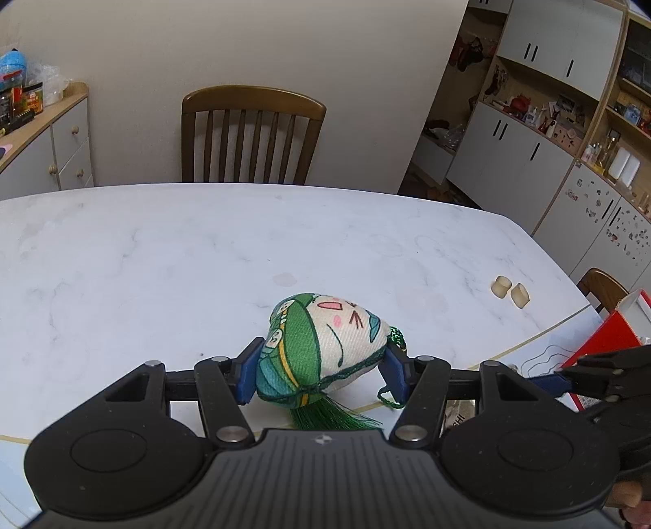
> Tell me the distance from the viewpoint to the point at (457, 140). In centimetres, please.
236.7 cm
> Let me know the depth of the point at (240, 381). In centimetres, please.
10.1 cm
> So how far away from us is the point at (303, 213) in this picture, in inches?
14.4 in
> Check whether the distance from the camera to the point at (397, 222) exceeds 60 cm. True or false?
false
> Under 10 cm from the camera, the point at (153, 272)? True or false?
false
